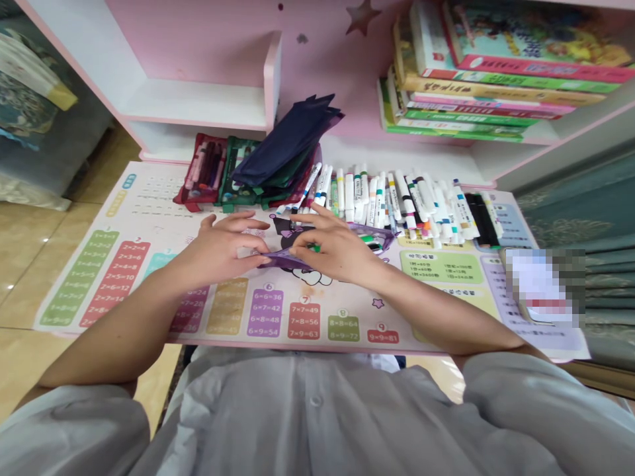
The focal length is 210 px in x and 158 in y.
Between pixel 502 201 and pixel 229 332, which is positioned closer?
pixel 229 332

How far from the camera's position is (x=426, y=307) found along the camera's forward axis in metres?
0.248

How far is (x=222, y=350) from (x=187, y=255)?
0.848ft

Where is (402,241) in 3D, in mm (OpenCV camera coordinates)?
(153, 8, 410)

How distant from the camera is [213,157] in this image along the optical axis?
374 millimetres

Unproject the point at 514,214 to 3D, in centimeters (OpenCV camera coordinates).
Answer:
(40.2, -6.7, 49.5)

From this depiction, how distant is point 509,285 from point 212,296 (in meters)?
0.545

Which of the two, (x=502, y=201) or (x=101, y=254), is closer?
(x=101, y=254)

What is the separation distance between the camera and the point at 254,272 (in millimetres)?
323

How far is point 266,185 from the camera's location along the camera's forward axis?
1.038 ft

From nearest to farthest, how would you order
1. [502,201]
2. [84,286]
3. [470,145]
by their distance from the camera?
1. [84,286]
2. [502,201]
3. [470,145]

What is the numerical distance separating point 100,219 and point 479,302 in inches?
26.61

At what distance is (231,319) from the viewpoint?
28.5 centimetres

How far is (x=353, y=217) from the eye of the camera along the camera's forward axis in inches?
14.66

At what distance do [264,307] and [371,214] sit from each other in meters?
0.273

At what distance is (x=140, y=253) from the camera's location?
295 millimetres

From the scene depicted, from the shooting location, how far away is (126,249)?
292 millimetres

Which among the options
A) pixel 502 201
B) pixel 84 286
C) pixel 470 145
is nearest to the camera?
pixel 84 286

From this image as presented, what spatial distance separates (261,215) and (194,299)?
0.216 m

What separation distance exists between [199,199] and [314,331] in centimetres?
34.5

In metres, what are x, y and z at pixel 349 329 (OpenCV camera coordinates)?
(0.046, 0.182, 0.319)

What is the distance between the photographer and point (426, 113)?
31.1 cm
